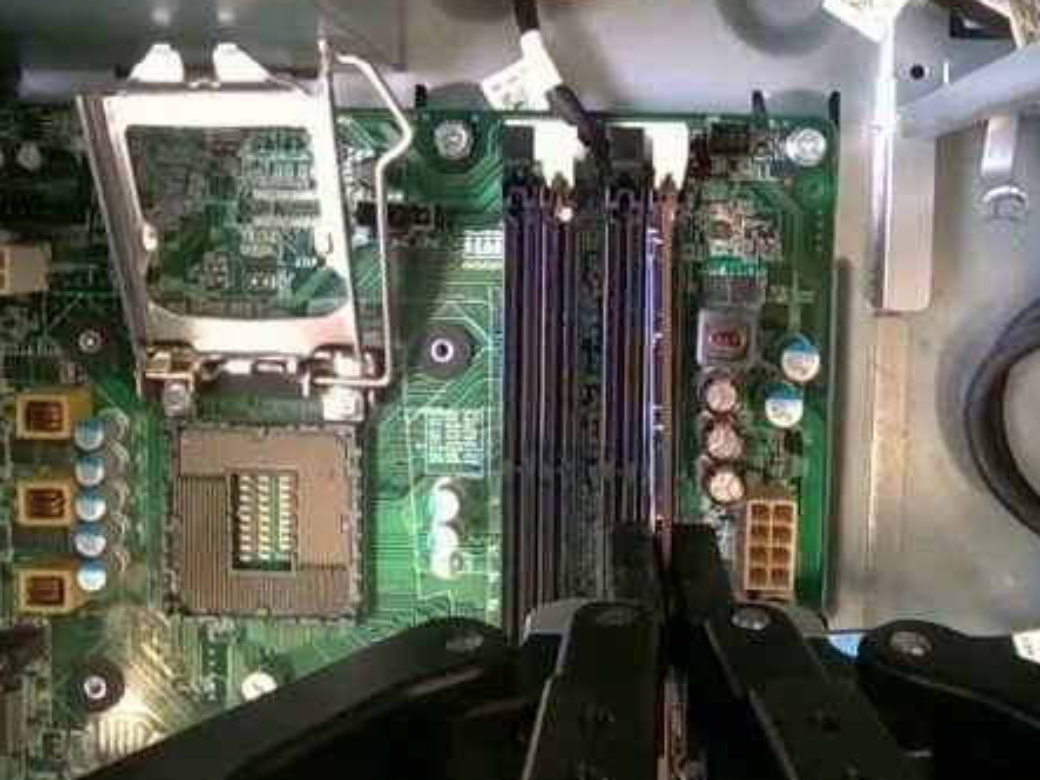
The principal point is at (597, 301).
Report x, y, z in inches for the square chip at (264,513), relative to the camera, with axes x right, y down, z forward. (-2.8, 1.8, 7.6)
